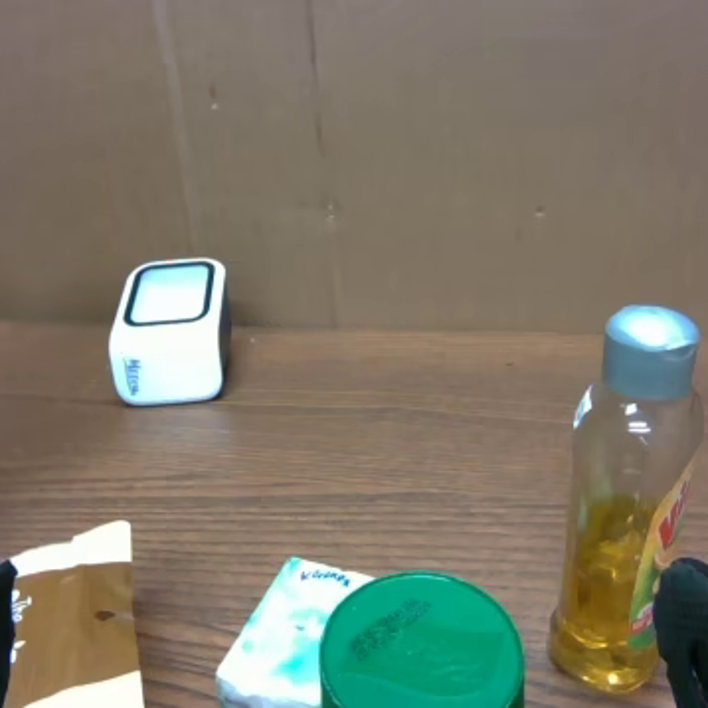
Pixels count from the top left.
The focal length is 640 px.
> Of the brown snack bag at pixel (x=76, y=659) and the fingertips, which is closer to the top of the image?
the fingertips
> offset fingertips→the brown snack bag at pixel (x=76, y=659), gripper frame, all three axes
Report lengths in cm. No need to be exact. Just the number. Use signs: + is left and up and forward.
+10, -13, +9
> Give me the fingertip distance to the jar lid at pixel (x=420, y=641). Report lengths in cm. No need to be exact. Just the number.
13
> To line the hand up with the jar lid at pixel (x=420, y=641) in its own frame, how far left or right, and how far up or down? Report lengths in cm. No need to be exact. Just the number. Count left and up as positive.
-2, -10
